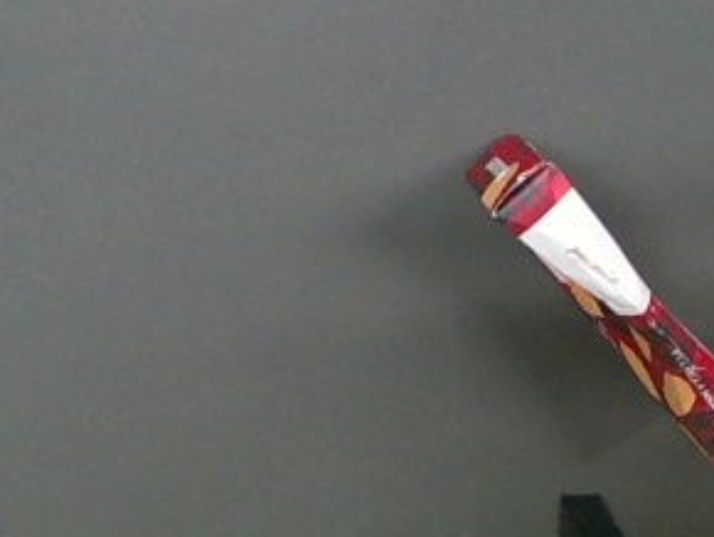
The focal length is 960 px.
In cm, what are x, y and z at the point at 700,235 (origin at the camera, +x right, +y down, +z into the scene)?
(21.6, -2.2, 60.4)

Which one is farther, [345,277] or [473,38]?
[345,277]

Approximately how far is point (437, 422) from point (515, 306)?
0.310ft

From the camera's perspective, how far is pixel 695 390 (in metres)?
0.521

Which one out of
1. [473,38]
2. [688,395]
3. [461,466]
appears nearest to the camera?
[688,395]

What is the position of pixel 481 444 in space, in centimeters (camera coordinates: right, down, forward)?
(8.2, 11.6, 64.7)

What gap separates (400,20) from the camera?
0.561 meters

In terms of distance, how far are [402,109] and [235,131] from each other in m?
0.103

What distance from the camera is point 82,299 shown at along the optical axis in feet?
2.009

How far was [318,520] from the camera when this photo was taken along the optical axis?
0.662 meters

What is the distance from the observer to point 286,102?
0.575 metres

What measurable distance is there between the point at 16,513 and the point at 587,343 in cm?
40.1

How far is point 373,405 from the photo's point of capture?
638 millimetres

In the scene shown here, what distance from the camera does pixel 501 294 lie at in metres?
0.615

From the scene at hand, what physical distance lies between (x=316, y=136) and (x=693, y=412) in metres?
0.267

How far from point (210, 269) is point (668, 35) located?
0.316 metres

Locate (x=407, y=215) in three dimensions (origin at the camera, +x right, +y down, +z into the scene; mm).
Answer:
(31, -34, 599)

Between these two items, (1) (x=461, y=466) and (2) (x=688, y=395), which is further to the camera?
(1) (x=461, y=466)

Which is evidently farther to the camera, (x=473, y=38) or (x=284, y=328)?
(x=284, y=328)

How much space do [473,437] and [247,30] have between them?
11.93 inches

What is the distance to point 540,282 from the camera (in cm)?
61.3

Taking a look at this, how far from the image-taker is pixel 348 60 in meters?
0.568

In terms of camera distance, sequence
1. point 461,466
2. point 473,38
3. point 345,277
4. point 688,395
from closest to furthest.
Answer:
point 688,395
point 473,38
point 345,277
point 461,466
